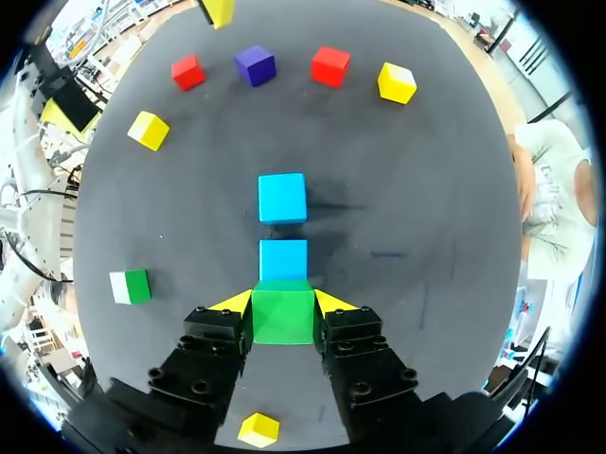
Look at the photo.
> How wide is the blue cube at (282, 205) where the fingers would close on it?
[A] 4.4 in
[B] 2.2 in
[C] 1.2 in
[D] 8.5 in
C
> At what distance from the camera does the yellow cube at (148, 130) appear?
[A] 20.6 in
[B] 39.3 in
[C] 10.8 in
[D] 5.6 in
D
